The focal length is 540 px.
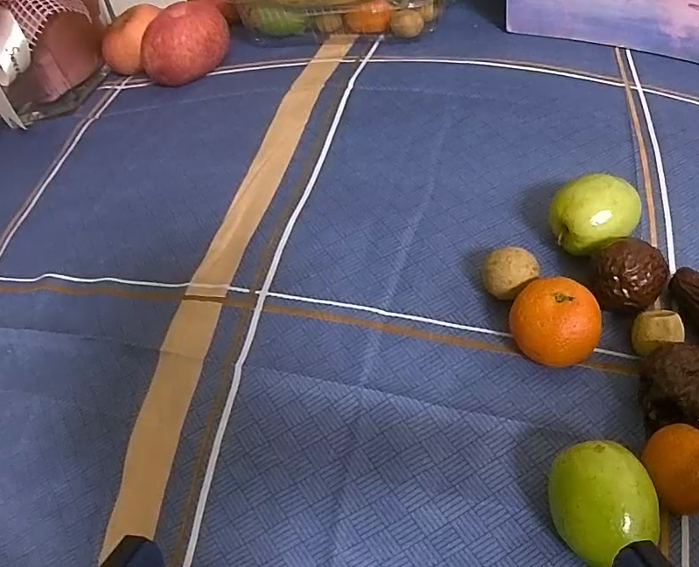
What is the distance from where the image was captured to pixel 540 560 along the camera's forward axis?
0.558 ft

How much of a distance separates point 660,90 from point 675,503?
11.97 inches

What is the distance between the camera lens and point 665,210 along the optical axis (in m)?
0.260

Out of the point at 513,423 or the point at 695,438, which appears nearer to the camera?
the point at 695,438

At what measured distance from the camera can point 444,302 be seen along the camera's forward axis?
24.6cm

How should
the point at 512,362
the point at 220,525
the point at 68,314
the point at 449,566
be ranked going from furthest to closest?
the point at 68,314, the point at 512,362, the point at 220,525, the point at 449,566

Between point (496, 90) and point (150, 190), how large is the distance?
0.782ft

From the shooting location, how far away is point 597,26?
14.50 inches

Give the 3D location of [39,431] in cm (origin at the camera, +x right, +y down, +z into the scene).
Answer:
(-16.5, 7.0, 24.2)

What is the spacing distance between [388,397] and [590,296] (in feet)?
0.312

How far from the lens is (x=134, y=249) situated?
307 millimetres

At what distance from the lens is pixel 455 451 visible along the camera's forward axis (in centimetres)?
20.2

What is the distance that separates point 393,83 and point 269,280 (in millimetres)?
182

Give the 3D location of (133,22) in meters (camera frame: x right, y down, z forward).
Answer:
(-0.193, -0.243, 0.418)

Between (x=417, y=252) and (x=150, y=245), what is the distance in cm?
15.7

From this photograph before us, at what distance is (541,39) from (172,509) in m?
0.416

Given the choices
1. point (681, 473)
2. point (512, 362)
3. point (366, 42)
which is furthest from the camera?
point (366, 42)

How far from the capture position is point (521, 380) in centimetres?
21.7

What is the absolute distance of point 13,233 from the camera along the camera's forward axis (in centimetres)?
35.2

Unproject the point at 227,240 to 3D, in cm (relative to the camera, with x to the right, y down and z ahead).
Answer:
(-6.8, -2.5, 29.4)

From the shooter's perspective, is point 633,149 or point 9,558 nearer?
point 9,558

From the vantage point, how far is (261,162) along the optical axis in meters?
0.332

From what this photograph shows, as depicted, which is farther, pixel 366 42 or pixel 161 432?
pixel 366 42
